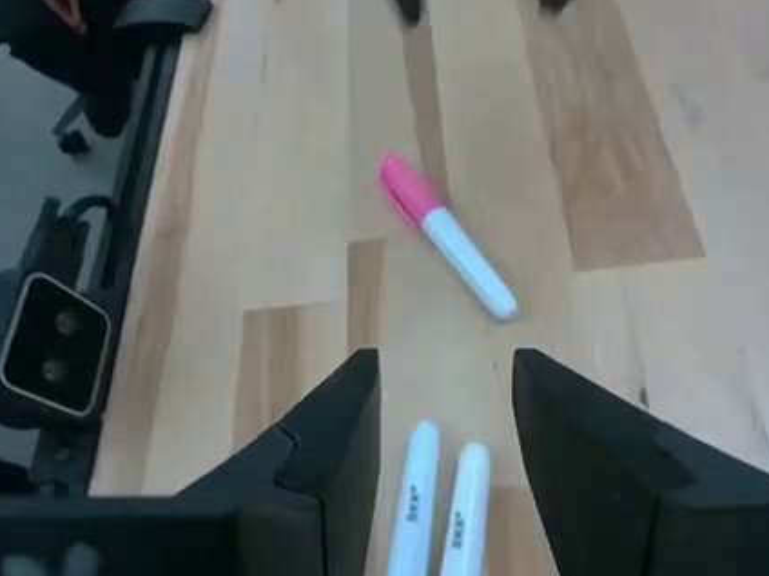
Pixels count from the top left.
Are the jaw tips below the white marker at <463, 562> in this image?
no
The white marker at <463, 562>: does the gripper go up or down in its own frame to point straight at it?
down
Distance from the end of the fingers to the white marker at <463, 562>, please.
~3.7 in
